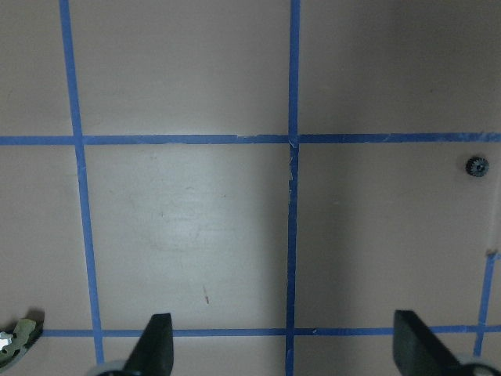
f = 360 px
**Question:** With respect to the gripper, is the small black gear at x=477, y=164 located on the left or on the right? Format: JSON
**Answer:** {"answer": "right"}

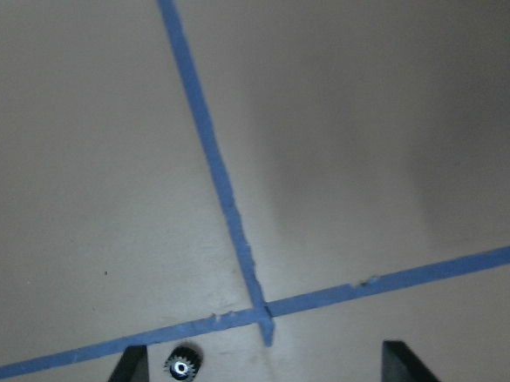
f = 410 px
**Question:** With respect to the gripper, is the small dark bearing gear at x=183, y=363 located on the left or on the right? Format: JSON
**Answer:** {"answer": "left"}

